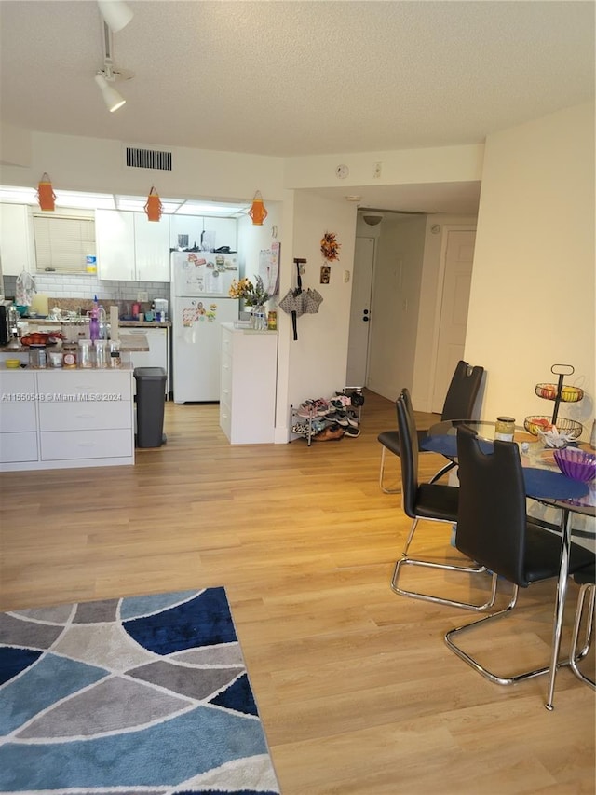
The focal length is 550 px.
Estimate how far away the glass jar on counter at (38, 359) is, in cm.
414.8
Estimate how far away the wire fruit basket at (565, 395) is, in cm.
296.9
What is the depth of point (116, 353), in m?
4.36
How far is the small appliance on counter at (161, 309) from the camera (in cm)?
656.6
